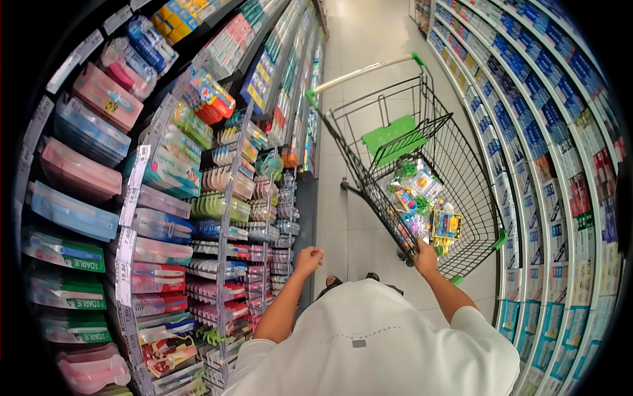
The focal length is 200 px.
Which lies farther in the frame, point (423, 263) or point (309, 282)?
point (309, 282)

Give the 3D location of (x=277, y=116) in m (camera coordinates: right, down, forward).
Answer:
(-0.227, -0.447, 0.907)

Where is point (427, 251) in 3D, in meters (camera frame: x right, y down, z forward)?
(0.316, 0.137, 0.547)

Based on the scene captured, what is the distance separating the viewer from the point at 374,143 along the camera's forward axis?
0.801 metres

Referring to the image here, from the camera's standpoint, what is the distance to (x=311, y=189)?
142.4 cm

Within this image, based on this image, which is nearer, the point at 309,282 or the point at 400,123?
the point at 400,123

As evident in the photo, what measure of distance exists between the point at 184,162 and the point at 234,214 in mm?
311

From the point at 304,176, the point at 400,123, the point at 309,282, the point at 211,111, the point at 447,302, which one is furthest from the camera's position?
the point at 304,176

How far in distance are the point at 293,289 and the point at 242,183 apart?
17.90 inches

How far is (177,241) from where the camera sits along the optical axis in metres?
0.438

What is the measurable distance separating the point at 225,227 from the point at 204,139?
0.287 m

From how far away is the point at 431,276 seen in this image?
487 mm

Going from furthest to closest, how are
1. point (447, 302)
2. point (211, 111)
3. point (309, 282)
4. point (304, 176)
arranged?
point (304, 176), point (309, 282), point (211, 111), point (447, 302)

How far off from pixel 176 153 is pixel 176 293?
0.396 m

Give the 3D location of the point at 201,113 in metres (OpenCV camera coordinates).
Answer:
(-0.394, -0.300, 0.511)

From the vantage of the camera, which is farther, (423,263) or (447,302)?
(423,263)

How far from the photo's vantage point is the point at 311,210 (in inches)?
55.62

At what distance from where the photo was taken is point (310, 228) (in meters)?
1.362

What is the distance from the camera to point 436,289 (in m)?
0.449

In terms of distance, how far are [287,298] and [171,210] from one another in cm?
38.9

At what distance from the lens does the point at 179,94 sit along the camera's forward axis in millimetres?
324

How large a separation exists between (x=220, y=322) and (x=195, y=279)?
0.625 metres

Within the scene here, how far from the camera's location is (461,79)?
4.611 feet
